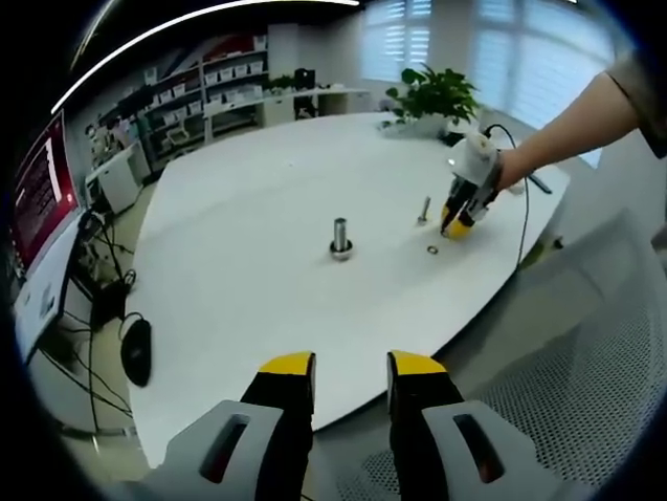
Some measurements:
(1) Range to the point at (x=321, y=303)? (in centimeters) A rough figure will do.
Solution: 30 centimeters, roughly.
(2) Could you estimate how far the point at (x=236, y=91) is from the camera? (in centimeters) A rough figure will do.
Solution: Roughly 367 centimeters from the viewpoint.
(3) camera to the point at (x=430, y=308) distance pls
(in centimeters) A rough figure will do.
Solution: The depth is 28 centimeters.
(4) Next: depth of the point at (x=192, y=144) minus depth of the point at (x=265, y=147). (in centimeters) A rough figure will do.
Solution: The point at (x=192, y=144) is 275 centimeters farther back.
